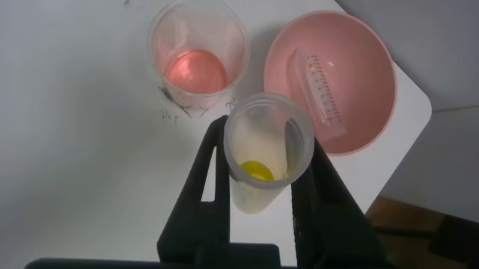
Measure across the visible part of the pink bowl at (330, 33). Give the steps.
Actual size ≈ 14.7 cm
Edges: (285, 27), (385, 127)
Apparent size = √((385 − 285)² + (127 − 27)²) = 141 px
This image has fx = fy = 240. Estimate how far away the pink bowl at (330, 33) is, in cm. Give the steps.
Depth = focal length × actual size ÷ apparent size = 240 × 14.7 ÷ 141 = 25.0 cm
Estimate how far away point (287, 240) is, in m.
0.309
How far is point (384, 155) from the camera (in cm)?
34.2
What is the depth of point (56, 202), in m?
0.260
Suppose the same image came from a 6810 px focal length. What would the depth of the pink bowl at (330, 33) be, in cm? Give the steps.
Depth = focal length × actual size ÷ apparent size = 6810 × 14.7 ÷ 141 = 710.0 cm
